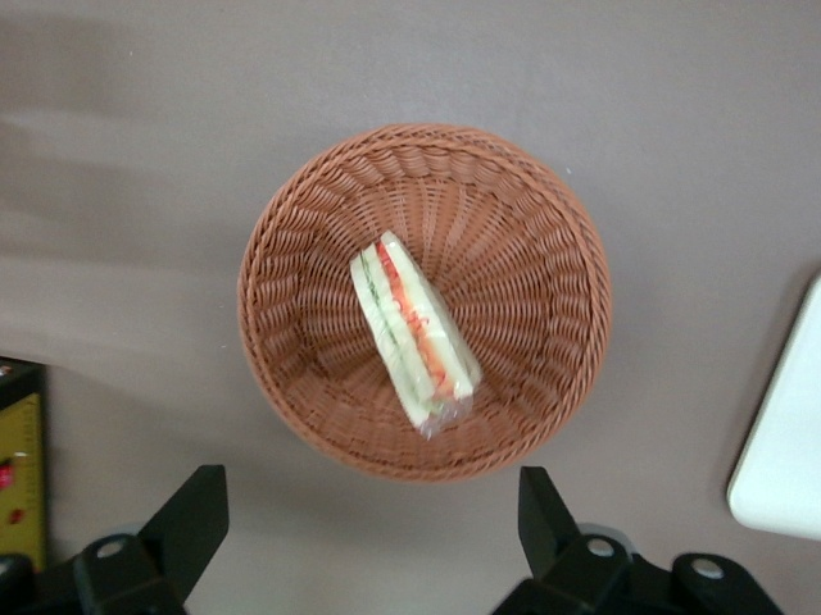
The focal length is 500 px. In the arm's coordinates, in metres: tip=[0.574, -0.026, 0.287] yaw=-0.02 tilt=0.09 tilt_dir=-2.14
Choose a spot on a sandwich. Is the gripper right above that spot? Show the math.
Sandwich: pixel (413, 332)
Where the gripper would land: (408, 320)
Error right in the picture: about 0.003 m
Error up in the picture: about -0.008 m
Picture right, in the arm's axes = (cos(yaw), sin(yaw)) = (cos(-0.02), sin(-0.02)) = (1.000, -0.020)
Picture up, in the arm's axes = (-sin(yaw), cos(yaw)) = (0.020, 1.000)
Move = error right * picture right + error up * picture up = 0.003 * (1.000, -0.020) + (-0.008) * (0.020, 1.000) = (0.003, -0.008) m
Target = tip + move = (0.574, -0.026) + (0.003, -0.008) = (0.577, -0.034) m
Length of the move = sqrt(0.003^2 + (-0.008)^2) = 0.009 m
Lined up (within 0.02 m)? 0.009 < 0.02, so yes
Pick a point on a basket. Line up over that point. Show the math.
Basket: pixel (539, 231)
Where the gripper would land: (408, 320)
Error right in the picture: about 0.103 m
Error up in the picture: about 0.057 m
Picture right, in the arm's axes = (cos(yaw), sin(yaw)) = (cos(-0.02), sin(-0.02)) = (1.000, -0.020)
Picture up, in the arm's axes = (-sin(yaw), cos(yaw)) = (0.020, 1.000)
Move = error right * picture right + error up * picture up = 0.103 * (1.000, -0.020) + 0.057 * (0.020, 1.000) = (0.104, 0.055) m
Target = tip + move = (0.574, -0.026) + (0.104, 0.055) = (0.678, 0.029) m
Length of the move = sqrt(0.104^2 + 0.055^2) = 0.118 m
Lined up already (within 0.02 m)? 0.118 >= 0.02, so no
